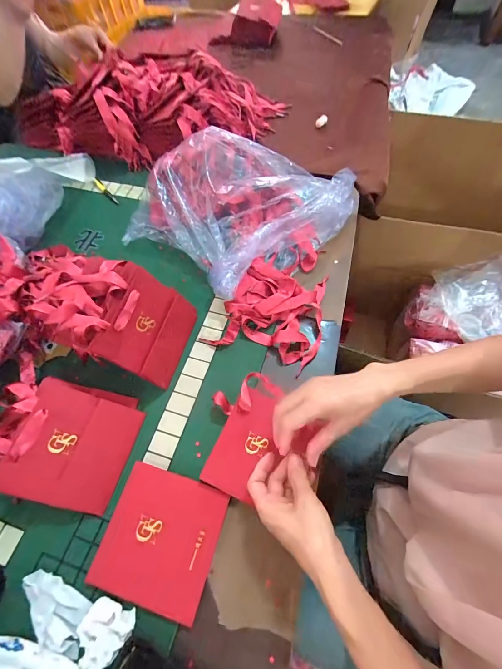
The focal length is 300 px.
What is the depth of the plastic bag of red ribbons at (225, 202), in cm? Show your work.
Edges: (157, 159), (336, 235)
Real span ≈ 35.7 cm
Span in the image = √((336 − 157)² + (235 − 159)²) = 194 px
Depth = focal length × real span ÷ span in the image = 300 × 35.7 ÷ 194 = 55.2 cm
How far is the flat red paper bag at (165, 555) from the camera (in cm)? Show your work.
Edges: (194, 480), (139, 607)
Real span ≈ 17.6 cm
Span in the image = √((194 − 139)² + (607 − 480)²) = 138 px
Depth = focal length × real span ÷ span in the image = 300 × 17.6 ÷ 138 = 38.3 cm
